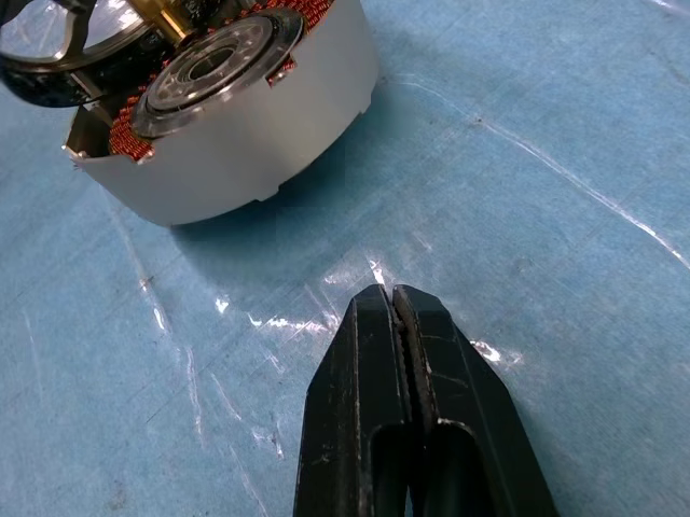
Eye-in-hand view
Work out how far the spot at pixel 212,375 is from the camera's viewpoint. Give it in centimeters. 11.7 centimeters
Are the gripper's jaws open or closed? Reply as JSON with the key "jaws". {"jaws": "closed"}
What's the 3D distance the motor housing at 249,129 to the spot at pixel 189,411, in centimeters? 7.6 centimeters
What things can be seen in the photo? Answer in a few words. Motor parts, a black gripper, a blue surface
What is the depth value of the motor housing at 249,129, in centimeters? 10.4 centimeters
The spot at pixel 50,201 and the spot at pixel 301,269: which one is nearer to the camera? the spot at pixel 301,269
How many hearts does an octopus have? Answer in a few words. Three hearts
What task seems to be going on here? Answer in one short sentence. A gripper seems to be being used to assemble or take apart a motor.
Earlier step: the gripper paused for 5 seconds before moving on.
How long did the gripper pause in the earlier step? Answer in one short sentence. It paused for 5 seconds.
